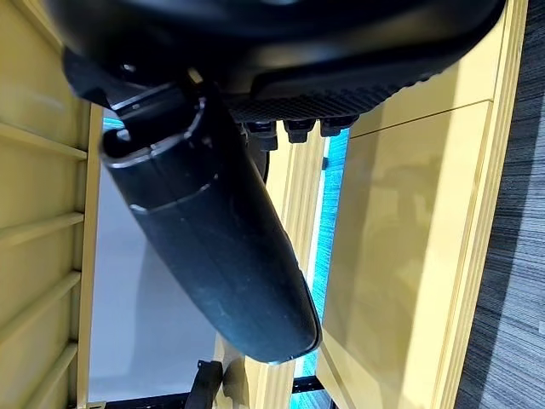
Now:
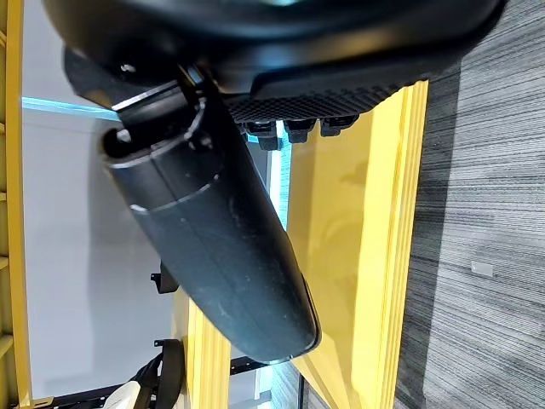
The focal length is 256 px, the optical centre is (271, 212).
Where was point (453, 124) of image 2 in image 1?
[528, 171]
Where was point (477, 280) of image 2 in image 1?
[544, 342]
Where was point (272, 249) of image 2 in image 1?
on the gripper
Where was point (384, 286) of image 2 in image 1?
[446, 343]
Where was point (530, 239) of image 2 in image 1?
out of view
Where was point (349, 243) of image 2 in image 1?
[405, 287]
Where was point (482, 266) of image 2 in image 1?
out of view
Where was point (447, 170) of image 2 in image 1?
[518, 219]
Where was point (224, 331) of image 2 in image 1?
on the gripper
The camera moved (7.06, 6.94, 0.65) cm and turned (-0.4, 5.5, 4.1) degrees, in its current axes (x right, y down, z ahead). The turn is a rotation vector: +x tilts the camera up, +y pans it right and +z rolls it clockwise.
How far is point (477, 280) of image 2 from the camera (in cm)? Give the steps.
In image 1: (544, 342)
Lens distortion: too large to triangulate
Depth by eye ≈ 51.1 cm
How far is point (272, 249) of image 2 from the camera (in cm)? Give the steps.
In image 1: it moves with the camera, so can't triangulate
Depth by eye ≈ 7.2 cm
